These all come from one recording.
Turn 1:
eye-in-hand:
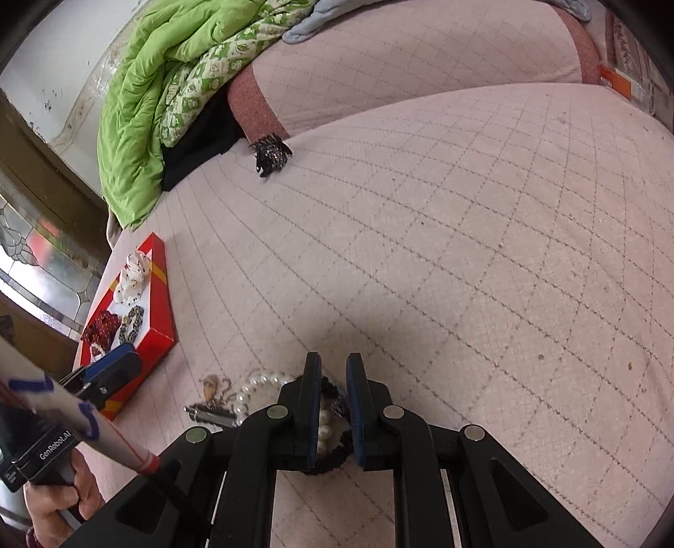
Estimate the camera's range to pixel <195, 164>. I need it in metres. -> approx. 0.508 m
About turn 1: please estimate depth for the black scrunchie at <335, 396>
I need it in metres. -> approx. 0.143 m
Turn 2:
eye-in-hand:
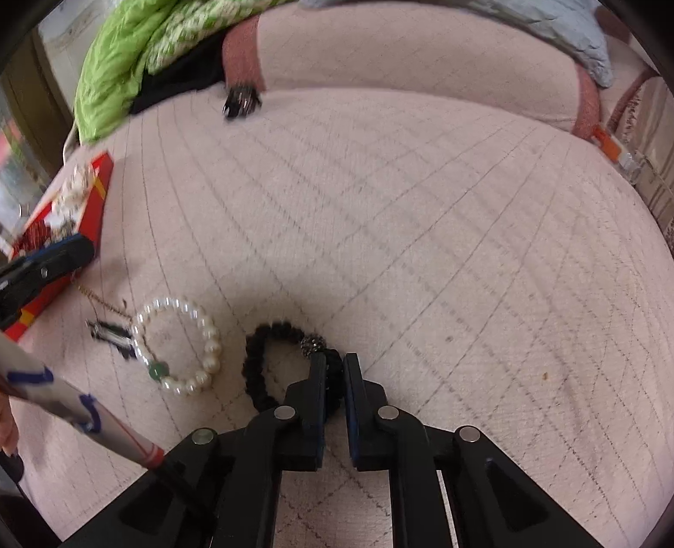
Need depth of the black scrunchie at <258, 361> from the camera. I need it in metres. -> approx. 0.131 m
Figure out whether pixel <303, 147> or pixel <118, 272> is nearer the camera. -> pixel <118, 272>
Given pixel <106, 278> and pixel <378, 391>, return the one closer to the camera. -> pixel <378, 391>
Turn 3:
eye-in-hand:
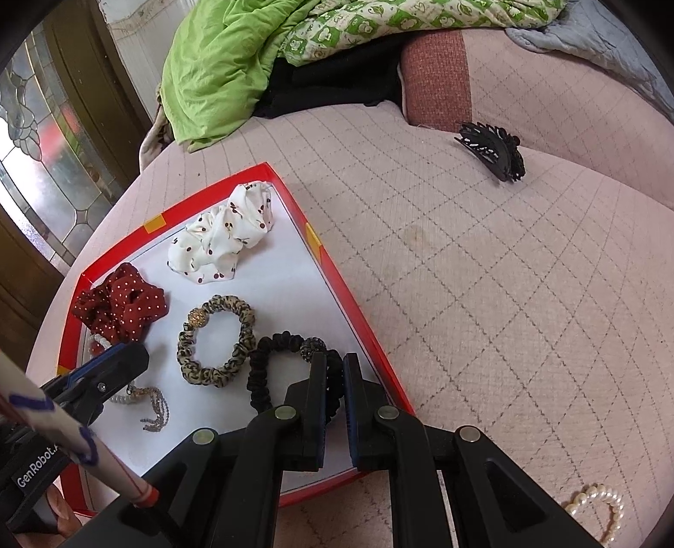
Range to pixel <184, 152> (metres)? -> approx. 0.390 m
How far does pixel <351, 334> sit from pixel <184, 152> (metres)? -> approx. 0.458 m
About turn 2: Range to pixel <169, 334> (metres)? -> approx. 0.144 m
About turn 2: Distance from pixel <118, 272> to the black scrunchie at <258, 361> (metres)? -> approx. 0.164 m
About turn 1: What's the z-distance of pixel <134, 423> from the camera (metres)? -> approx. 0.197 m
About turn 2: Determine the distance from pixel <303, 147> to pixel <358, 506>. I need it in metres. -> approx. 0.285 m
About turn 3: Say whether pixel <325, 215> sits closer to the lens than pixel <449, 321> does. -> no
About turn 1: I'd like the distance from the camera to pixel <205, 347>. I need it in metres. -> approx. 0.216 m
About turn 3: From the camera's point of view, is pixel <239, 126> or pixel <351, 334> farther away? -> pixel <239, 126>
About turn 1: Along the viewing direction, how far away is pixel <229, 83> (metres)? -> approx. 0.397 m
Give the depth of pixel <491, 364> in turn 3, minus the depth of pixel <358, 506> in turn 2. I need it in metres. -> 0.036 m
